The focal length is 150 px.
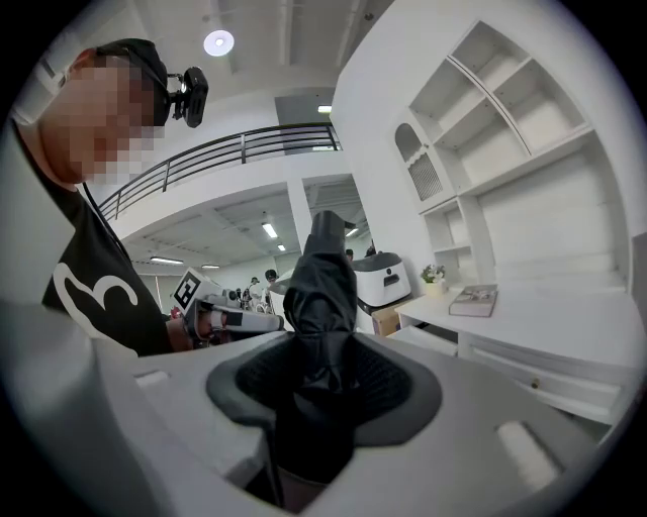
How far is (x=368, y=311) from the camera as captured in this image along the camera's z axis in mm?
1209

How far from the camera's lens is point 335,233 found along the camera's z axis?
14.0 centimetres

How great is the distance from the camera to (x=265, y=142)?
2277 millimetres

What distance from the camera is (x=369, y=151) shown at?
5.242ft

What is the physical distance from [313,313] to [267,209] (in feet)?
11.229

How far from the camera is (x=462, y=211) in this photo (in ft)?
1.996

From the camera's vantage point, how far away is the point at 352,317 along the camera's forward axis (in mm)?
107

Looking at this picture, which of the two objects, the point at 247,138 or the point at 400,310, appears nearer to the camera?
the point at 400,310

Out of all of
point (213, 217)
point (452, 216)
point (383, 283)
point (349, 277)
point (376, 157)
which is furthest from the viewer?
point (213, 217)

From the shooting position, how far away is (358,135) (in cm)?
170.5

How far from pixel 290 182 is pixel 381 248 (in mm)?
1580

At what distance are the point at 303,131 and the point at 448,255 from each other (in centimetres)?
309.6

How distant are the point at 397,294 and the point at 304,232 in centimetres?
133.8

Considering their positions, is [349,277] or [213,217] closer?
[349,277]

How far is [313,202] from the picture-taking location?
10.481 ft

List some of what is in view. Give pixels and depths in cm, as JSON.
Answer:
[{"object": "umbrella", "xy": [320, 294], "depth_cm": 10.5}]

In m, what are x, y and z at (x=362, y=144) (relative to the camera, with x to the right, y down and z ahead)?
(0.502, -1.474, 1.690)

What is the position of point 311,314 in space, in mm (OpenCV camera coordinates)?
(-8, 40, 102)
